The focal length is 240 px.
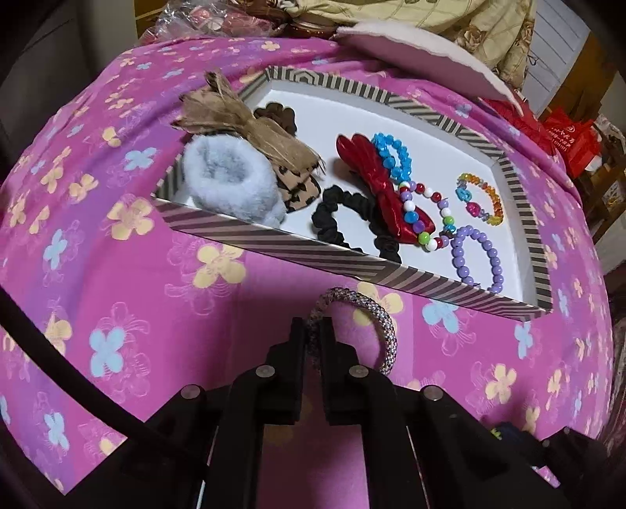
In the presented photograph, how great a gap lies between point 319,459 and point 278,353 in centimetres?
8.4

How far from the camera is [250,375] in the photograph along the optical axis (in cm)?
7.5

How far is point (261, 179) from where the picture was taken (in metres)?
0.121

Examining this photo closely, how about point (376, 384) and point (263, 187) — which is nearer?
point (376, 384)

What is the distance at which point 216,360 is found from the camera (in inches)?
4.95

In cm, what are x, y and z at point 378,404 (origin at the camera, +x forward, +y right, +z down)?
(6.2, 2.0, 4.3)

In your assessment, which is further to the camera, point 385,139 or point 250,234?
point 385,139

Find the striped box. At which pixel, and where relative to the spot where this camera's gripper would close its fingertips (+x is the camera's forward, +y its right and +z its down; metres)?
[274,244], offset (0.008, -0.022, -0.045)

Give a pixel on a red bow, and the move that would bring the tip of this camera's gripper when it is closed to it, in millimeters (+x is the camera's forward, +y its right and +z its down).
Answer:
[375,179], offset (40, 47, -98)

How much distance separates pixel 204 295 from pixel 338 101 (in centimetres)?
26.4

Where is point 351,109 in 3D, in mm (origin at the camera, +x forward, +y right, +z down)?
(247, 47, -186)

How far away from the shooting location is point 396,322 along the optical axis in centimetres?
15.1

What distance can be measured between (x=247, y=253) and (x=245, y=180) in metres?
0.053

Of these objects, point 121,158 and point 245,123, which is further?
point 121,158

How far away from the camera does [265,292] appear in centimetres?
14.8

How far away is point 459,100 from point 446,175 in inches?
10.41

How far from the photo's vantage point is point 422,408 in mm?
62

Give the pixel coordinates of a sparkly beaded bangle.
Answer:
(385, 325)

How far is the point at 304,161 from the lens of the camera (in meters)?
0.155

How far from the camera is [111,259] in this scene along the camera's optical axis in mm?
135
